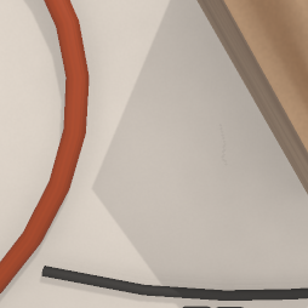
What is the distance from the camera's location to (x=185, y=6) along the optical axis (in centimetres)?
11.3

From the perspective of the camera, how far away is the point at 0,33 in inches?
4.66

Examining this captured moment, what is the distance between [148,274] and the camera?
0.14 metres

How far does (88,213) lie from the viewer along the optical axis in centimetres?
13.1

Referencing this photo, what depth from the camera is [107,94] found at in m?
0.12

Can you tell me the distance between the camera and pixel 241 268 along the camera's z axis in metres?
0.13
